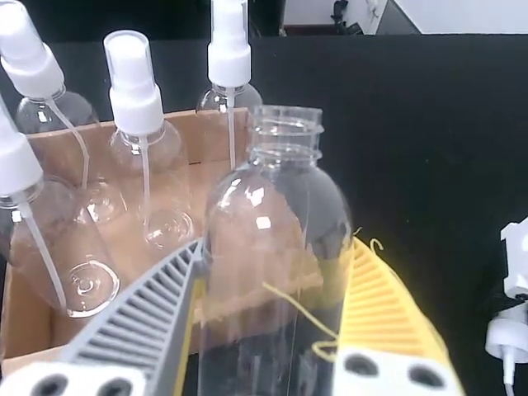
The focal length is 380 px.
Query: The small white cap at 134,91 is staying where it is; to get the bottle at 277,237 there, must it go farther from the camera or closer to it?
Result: Farther.
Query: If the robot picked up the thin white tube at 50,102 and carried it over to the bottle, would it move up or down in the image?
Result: Down.
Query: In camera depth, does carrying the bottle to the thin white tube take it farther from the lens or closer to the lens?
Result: Farther.
